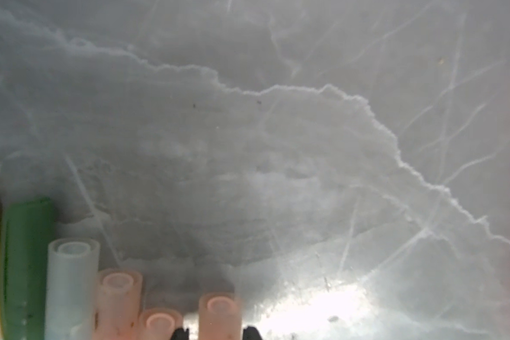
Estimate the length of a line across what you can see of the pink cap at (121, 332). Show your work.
Physical span ~ 1.4 cm
Opposite edges: (94, 330), (136, 334)
Span in the image = sqrt((136 - 94)**2 + (334 - 330)**2) = 42 px
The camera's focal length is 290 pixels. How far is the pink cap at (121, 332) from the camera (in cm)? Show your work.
Distance from the camera = focal length * physical span / span in the image = 290 * 1.4 / 42 = 9.7 cm
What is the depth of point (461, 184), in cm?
10.3
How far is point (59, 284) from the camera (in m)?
0.092
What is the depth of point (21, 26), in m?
0.092
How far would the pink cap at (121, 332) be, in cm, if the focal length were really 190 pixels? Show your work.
Distance from the camera = focal length * physical span / span in the image = 190 * 1.4 / 42 = 6.3 cm
